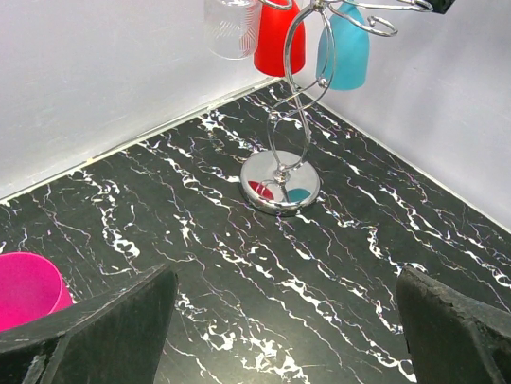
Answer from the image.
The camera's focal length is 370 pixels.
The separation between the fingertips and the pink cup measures 32.8 cm.
